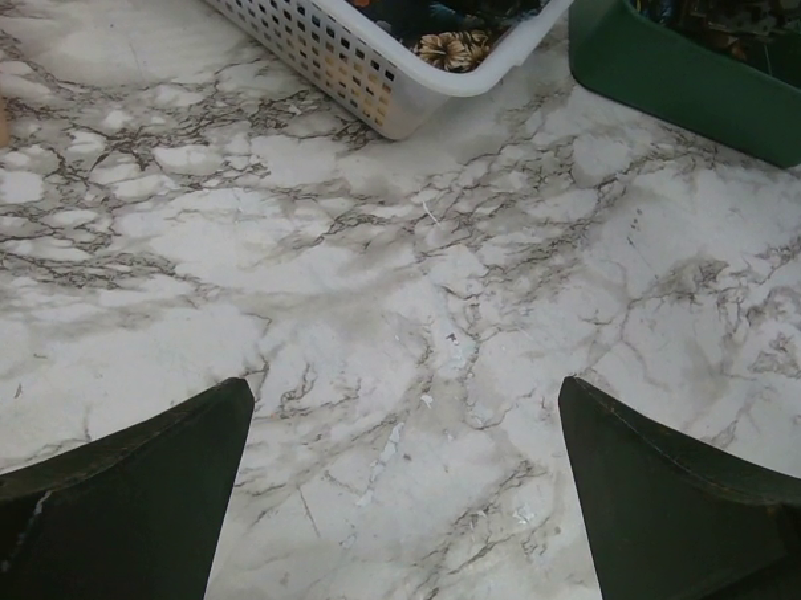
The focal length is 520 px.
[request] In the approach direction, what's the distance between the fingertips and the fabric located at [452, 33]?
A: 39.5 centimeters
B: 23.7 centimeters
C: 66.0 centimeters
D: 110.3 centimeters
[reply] B
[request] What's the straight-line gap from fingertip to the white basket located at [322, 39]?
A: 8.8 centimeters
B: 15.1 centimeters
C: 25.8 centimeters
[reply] C
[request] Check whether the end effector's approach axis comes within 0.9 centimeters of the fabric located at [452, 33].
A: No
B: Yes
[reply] A
